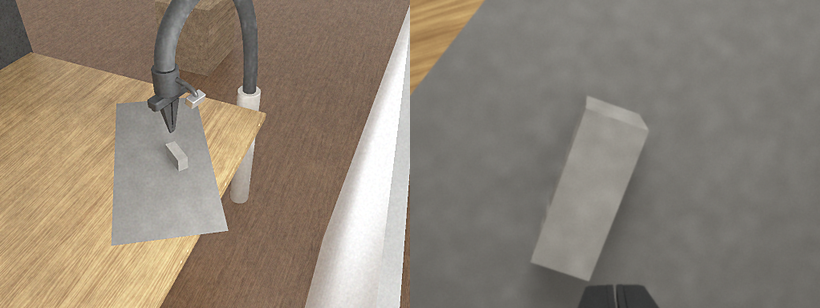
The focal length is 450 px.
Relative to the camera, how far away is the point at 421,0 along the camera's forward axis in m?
0.238

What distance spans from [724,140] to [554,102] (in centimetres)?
10.2

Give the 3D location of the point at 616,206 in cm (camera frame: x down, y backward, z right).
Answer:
(2.6, -22.7, 0.0)

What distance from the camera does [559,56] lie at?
9.84 inches

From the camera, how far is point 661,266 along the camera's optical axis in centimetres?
28.7

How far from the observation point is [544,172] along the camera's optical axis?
0.267m

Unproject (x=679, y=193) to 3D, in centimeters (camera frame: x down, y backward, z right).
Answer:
(2.4, -27.5, 3.9)

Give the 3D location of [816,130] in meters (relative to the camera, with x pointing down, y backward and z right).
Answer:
(-0.013, -0.269, 0.117)

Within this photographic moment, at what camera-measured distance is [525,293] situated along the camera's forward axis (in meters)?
0.288

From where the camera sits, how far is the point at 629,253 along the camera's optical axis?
0.931ft

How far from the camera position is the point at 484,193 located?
0.882ft

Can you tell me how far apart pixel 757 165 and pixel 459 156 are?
176mm

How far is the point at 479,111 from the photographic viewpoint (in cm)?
25.6

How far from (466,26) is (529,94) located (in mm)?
51

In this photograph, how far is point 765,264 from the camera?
290mm
